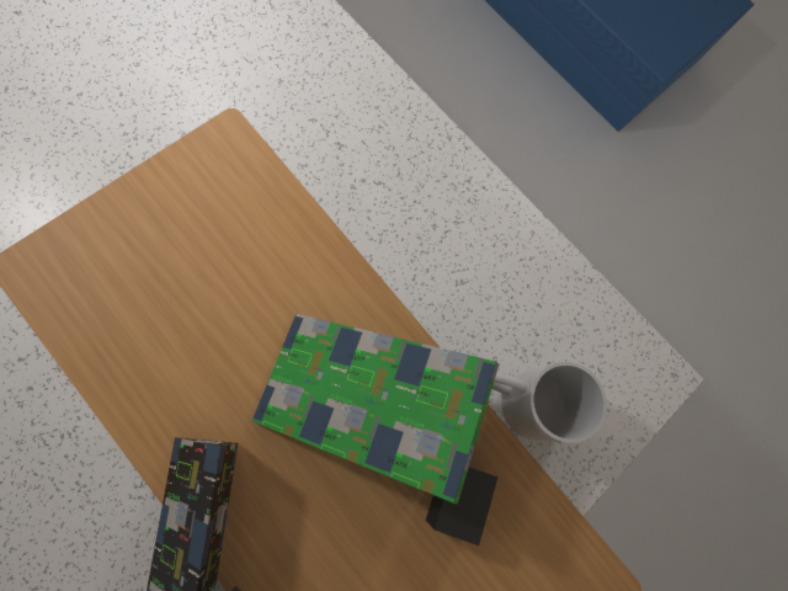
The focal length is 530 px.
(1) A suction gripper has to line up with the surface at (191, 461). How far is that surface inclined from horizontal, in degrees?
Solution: 54°
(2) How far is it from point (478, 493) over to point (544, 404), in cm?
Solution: 12.3 cm
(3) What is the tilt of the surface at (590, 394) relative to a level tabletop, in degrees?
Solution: 90°
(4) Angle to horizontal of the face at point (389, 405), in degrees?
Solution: 34°
